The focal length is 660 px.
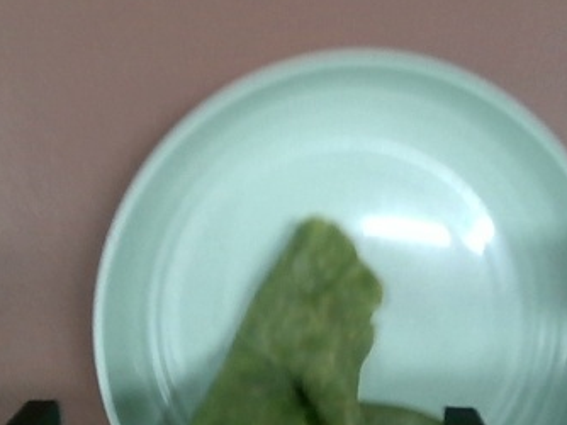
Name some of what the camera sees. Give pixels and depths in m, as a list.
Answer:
- lettuce (297,412): 0.239 m
- mint plate (520,174): 0.257 m

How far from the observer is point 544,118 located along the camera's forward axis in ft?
0.904

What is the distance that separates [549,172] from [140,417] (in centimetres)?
17.8

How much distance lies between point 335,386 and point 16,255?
12.9 cm

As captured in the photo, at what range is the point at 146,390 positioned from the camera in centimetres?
24.2

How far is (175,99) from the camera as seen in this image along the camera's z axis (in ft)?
0.850

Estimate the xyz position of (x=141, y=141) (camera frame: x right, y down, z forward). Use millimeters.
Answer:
(-55, -28, 257)

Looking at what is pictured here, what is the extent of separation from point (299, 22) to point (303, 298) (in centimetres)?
11.1

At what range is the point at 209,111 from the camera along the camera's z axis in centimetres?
23.7

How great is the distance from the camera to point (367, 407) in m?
0.249

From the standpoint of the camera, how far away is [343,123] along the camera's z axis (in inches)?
10.10

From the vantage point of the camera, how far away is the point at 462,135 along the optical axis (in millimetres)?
257

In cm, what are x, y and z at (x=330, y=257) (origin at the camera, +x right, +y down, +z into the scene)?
(1.8, 1.7, 24.7)

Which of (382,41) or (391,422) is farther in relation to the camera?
(382,41)

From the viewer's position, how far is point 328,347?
239 mm

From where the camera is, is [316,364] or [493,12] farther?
[493,12]

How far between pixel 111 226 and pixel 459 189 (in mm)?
138

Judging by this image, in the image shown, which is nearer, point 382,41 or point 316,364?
point 316,364
